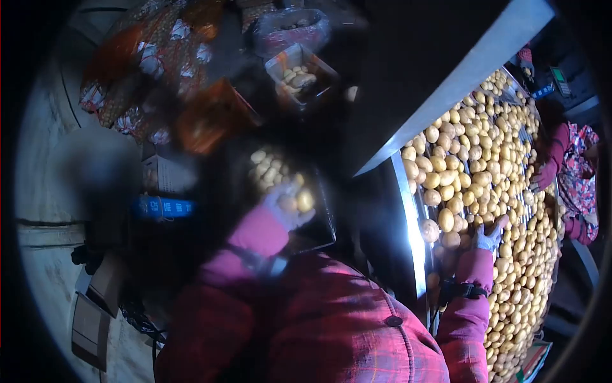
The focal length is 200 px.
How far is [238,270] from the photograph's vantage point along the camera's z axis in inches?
11.89

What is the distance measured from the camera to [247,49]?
50.86 inches

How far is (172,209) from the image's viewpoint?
558 mm

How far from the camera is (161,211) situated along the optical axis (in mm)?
491

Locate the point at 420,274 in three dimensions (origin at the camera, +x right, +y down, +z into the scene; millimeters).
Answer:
(233, 183, 354)

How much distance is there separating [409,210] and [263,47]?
4.692 feet

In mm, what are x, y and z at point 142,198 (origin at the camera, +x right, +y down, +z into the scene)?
(-506, 23, 415)

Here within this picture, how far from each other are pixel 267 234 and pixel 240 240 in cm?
5.5

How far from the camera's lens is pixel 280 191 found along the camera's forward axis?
0.421 m

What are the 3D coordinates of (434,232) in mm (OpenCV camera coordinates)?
(272, 95, 373)

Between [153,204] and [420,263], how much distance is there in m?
0.738

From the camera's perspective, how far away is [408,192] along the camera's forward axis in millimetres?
378

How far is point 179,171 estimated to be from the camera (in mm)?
1172

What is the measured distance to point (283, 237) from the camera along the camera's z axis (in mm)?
386

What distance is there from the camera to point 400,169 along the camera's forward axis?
384mm
